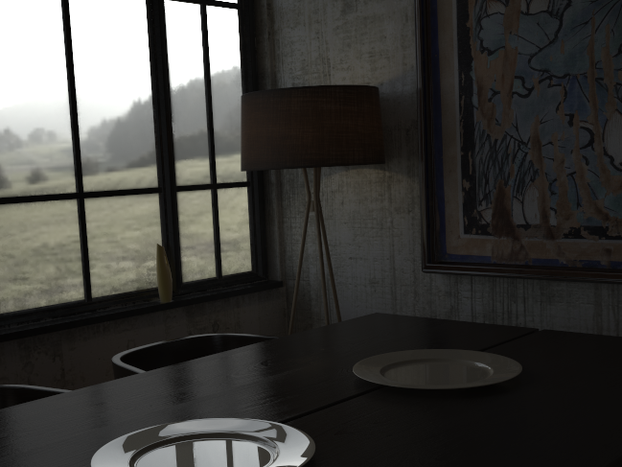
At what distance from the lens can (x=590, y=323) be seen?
398 cm

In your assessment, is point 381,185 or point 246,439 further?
point 381,185

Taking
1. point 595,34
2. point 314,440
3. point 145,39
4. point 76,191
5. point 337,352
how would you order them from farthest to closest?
point 145,39, point 76,191, point 595,34, point 337,352, point 314,440

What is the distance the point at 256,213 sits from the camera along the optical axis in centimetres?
515

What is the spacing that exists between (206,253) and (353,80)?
1276mm

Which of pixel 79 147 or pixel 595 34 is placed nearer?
pixel 595 34

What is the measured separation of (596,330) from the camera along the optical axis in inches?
156

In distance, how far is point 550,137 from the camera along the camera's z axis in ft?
13.0

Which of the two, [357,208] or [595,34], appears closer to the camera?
[595,34]

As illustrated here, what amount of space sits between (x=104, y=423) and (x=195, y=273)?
8.28 feet

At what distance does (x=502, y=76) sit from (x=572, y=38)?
36cm

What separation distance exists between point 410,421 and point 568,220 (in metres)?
2.02

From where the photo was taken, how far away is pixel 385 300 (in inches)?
187

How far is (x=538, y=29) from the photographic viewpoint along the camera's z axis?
3967 mm

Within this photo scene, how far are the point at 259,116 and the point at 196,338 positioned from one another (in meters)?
1.21

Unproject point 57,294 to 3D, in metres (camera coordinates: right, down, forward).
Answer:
(-1.26, 0.30, 4.13)

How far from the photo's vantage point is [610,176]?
3804 millimetres

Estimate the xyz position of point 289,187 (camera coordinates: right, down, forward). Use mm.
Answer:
(-129, -275, 5132)

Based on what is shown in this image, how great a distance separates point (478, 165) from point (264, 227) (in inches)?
58.7

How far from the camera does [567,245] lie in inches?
156

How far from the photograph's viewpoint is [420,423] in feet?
7.25

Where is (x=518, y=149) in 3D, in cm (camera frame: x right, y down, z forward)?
(97, -39, 408)

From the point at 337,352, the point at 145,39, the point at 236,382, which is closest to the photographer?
the point at 236,382
